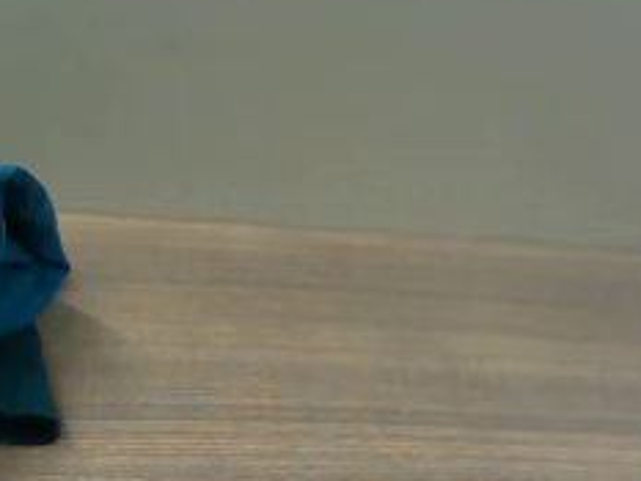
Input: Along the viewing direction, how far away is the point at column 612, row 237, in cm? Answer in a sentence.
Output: Measured from the camera, the point at column 612, row 237 is 69 centimetres away.
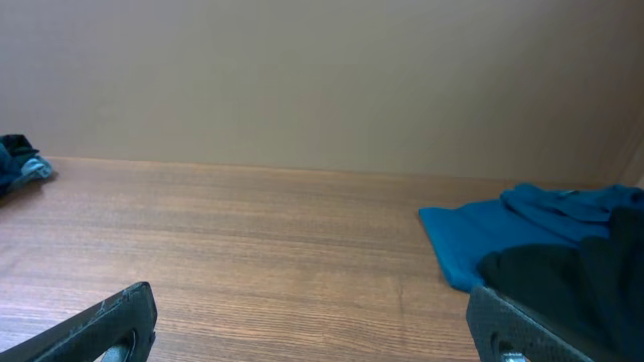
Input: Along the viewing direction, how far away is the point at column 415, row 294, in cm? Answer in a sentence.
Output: Measured from the camera, the point at column 415, row 294 is 35 centimetres away.
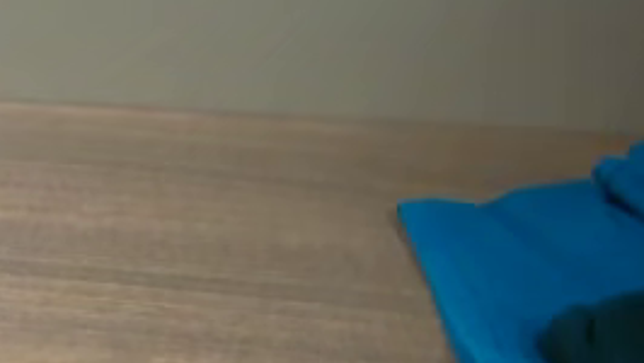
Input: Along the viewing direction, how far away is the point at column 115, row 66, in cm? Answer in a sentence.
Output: Measured from the camera, the point at column 115, row 66 is 59 centimetres away.
